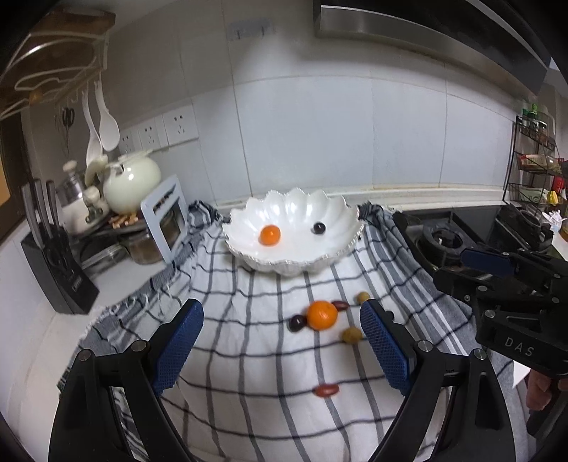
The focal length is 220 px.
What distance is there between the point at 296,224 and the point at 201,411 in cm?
43.8

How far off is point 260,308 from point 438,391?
0.319 meters

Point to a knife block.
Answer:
(57, 269)

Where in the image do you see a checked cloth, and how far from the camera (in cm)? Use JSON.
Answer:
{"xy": [248, 355], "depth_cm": 27.6}

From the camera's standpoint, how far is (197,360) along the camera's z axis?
0.887ft

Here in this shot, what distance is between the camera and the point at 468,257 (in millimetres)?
145

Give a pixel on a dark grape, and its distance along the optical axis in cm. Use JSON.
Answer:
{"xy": [319, 228], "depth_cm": 47.3}

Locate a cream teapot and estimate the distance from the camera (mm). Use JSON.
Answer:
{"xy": [131, 183], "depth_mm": 378}

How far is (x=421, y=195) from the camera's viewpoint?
56.4 centimetres

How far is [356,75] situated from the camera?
38.9 centimetres

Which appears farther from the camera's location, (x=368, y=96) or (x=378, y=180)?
(x=378, y=180)

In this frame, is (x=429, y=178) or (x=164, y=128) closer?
(x=164, y=128)

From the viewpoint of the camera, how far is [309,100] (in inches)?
17.07

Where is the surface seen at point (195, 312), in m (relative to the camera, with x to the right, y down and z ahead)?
(-0.044, 0.036, 0.101)

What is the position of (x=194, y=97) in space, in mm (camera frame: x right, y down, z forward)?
(-210, -345, 409)

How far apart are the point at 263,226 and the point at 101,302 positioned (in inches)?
17.76

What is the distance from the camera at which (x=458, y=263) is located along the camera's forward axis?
12.57 inches

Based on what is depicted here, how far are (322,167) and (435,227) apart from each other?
0.315 m

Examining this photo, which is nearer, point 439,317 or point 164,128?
point 439,317

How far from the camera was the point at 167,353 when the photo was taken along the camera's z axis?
6.9cm

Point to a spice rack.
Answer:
[535, 160]

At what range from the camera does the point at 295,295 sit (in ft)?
1.182

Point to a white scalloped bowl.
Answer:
(340, 245)
